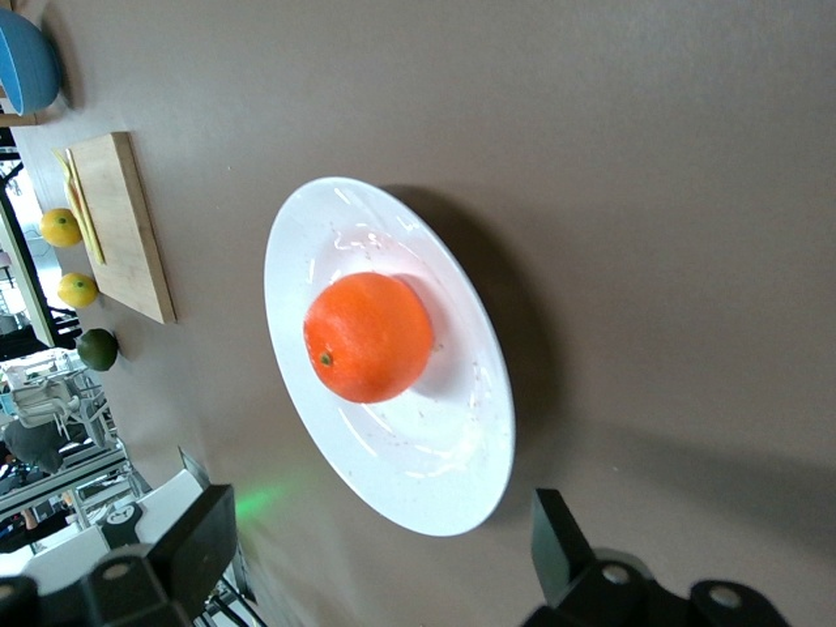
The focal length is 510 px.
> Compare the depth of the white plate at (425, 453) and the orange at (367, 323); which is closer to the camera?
The orange.
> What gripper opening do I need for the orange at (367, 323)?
2.7 inches.
